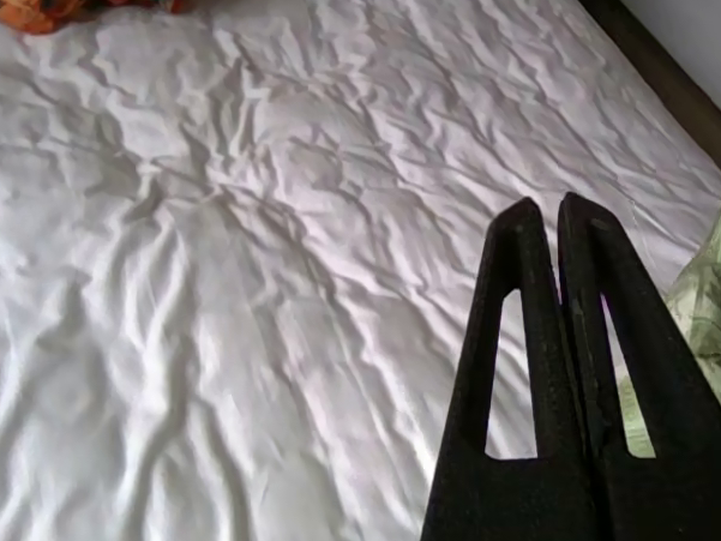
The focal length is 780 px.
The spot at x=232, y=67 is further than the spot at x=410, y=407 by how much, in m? around 0.238 m
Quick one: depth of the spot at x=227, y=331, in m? around 0.607 m
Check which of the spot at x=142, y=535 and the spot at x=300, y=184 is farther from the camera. the spot at x=300, y=184
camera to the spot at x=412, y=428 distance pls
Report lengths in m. around 0.582 m
